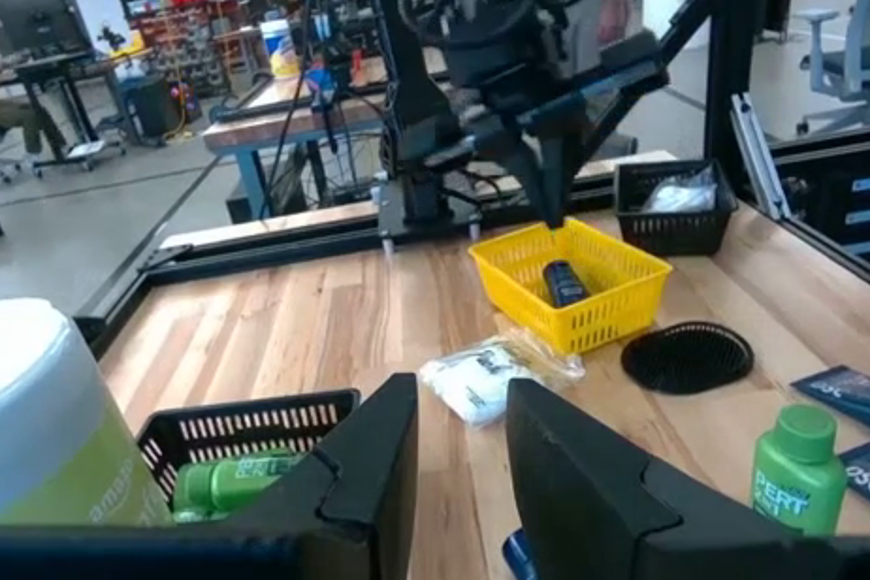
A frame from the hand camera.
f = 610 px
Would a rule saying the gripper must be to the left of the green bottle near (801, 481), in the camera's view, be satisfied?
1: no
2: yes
2
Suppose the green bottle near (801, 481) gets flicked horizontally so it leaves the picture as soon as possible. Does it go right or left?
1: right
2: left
1
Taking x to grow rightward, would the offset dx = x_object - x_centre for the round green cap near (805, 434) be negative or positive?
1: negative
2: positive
2
